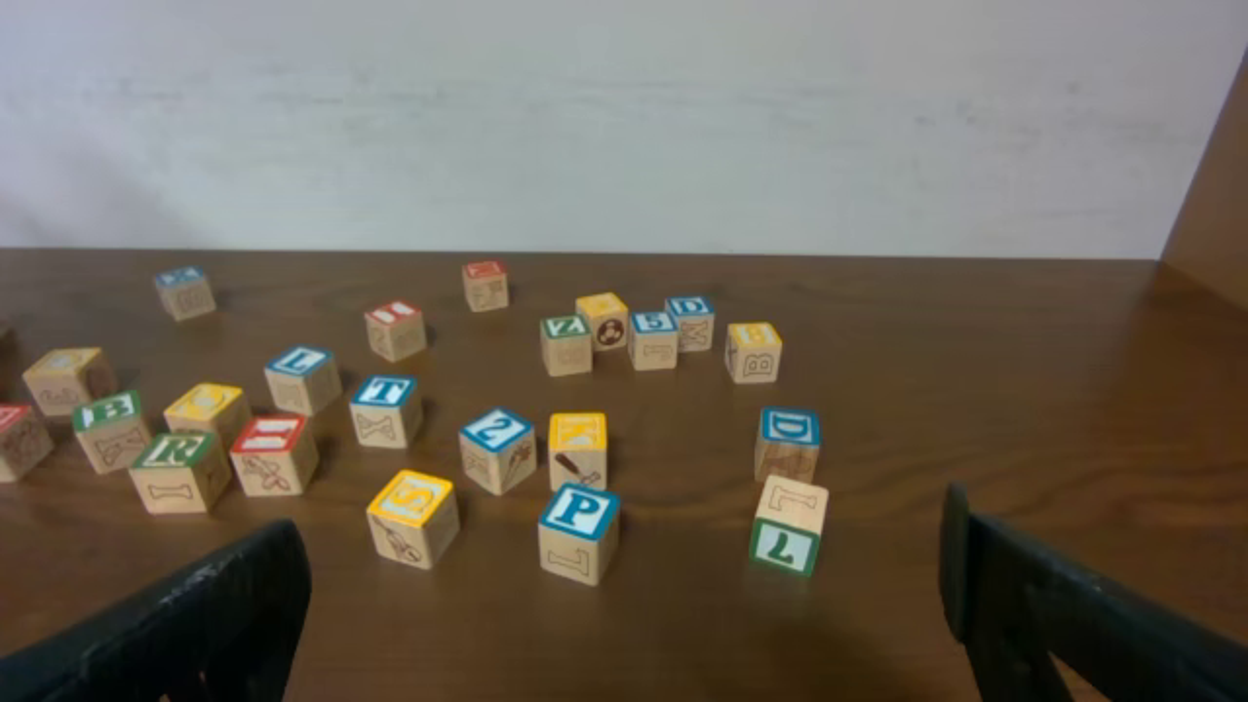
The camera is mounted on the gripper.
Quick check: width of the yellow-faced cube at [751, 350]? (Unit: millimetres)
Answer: I'd put it at 36mm.
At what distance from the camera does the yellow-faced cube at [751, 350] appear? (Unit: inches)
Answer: Depth: 16.7in.
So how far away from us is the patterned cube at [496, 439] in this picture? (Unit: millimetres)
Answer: 333mm from the camera.
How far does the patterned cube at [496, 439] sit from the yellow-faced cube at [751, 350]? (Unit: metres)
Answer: Just about 0.185m.
